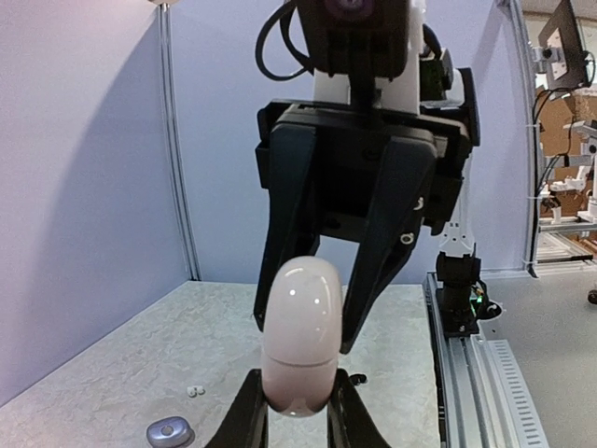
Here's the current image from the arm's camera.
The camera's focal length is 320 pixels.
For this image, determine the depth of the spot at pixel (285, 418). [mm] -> 383 millimetres.
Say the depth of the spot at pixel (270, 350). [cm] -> 8.1 centimetres.
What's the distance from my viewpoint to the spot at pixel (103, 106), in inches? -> 26.6 inches.
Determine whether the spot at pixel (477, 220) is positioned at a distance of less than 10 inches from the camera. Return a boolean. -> False
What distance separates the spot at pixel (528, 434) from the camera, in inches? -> 10.1 inches.
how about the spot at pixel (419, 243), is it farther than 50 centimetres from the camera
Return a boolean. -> True
